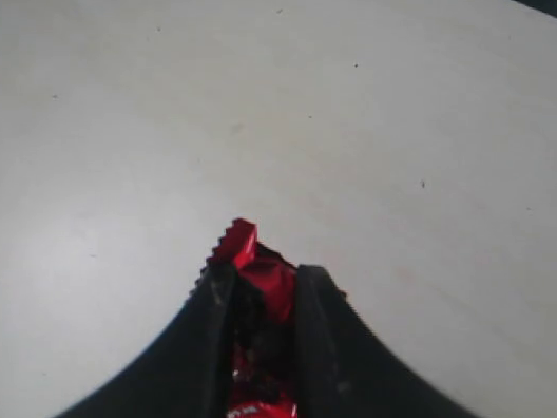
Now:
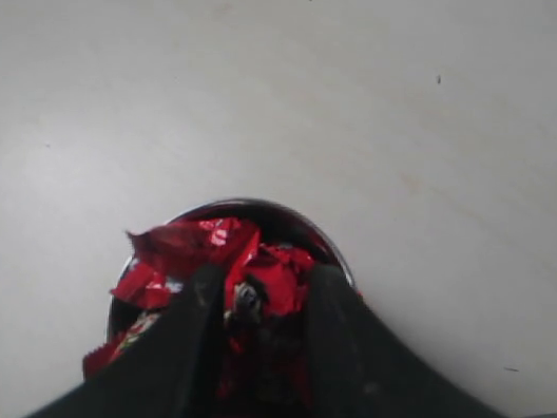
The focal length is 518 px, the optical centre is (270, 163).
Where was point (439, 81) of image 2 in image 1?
[423, 185]
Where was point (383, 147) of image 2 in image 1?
[380, 241]
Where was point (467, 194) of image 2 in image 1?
[453, 280]
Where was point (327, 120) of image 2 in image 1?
[332, 220]
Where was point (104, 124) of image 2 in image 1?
[144, 231]
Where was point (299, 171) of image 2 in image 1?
hidden
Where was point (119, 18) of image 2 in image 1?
[153, 139]
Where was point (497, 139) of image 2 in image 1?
[474, 231]
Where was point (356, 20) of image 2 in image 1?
[350, 133]
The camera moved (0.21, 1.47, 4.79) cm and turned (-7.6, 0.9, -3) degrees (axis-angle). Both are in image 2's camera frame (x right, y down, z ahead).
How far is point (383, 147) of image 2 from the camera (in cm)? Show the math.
Match in image 1: (380, 241)
Lens distortion: small
Corrected for the turn = (380, 241) rotated by (7.6, -0.9, 3) degrees = (368, 177)
Disparity in y = 177 − 147 = 30 px
Pixels from centre = 177 − 163 = 14 px
Depth = (focal length × move down − pixels from centre × move ahead) ÷ disparity = (518 × 1.47 − 14 × 4.79) ÷ 30 = (761.46 − 67.06) ÷ 30 = 694.4 ÷ 30 = 23.1 cm
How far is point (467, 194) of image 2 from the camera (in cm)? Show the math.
Match in image 1: (453, 280)
Lens distortion: small
Corrected for the turn = (453, 280) rotated by (7.6, -0.9, 3) degrees = (436, 218)
Disparity in x = 436 − 467 = -31 px
Pixels from centre = 436 − 270 = 166 px
Depth = (focal length × move right − pixels from centre × move ahead) ÷ disparity = (518 × 0.21 − 166 × 4.79) ÷ (-31) = (108.78 − 795.14) ÷ (-31) = -686.36 ÷ (-31) = 22.1 cm
